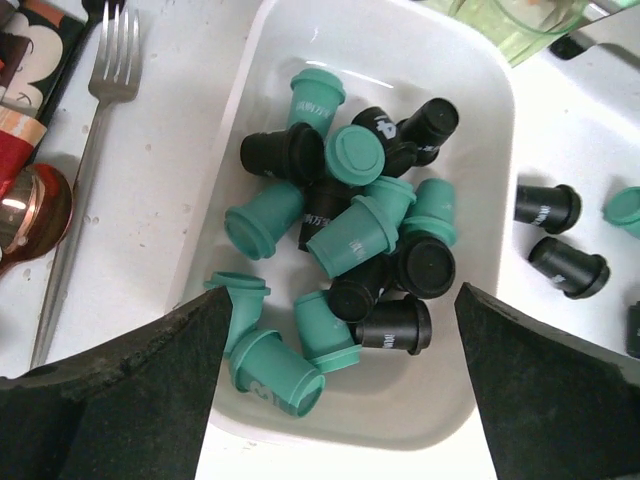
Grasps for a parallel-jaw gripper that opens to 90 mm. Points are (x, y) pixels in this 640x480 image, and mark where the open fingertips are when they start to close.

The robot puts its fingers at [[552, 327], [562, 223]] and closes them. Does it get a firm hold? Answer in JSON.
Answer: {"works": true}

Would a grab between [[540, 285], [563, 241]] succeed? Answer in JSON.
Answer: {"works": true}

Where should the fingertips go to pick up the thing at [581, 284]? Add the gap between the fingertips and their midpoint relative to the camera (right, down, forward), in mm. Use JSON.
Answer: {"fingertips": [[544, 298], [566, 237]], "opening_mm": 51, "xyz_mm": [172, 19, 284]}

